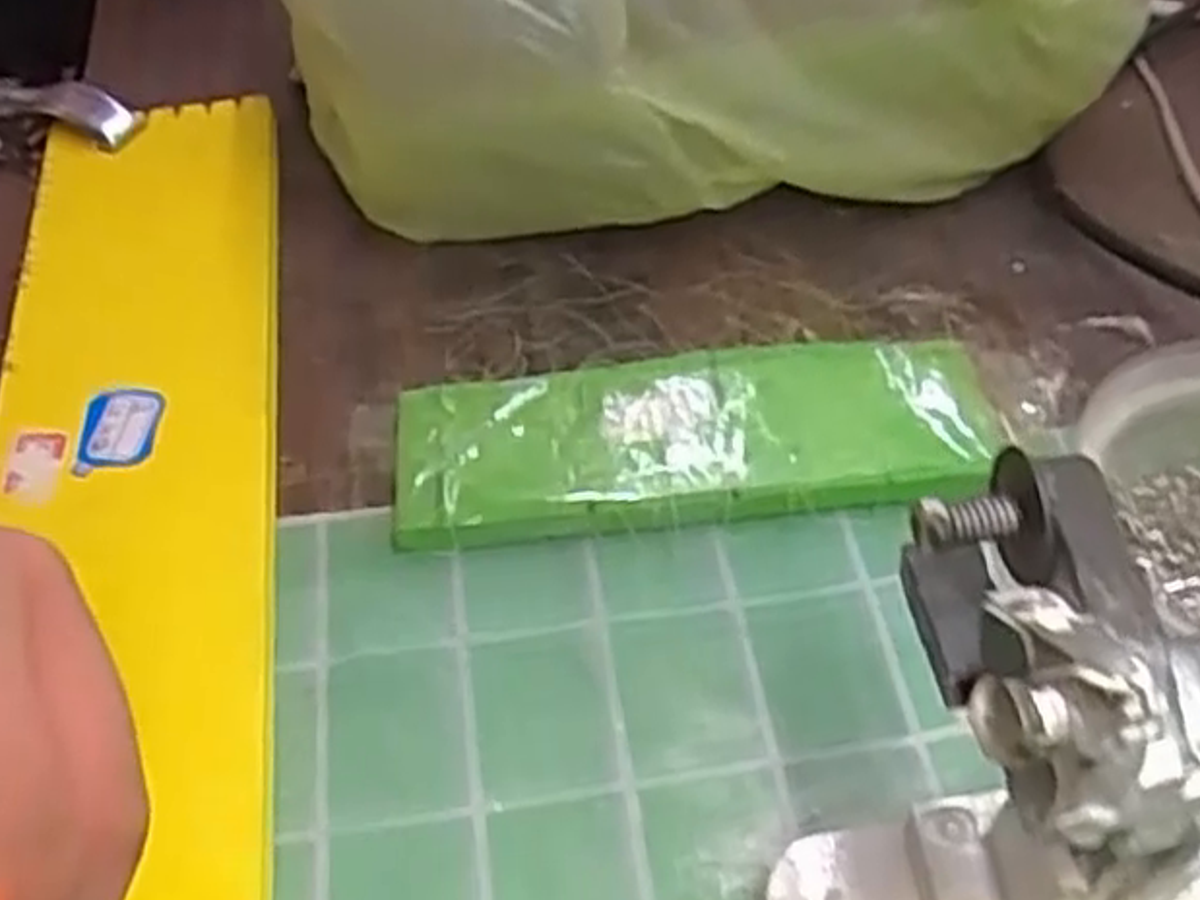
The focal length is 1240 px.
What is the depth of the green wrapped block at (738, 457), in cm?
37.7
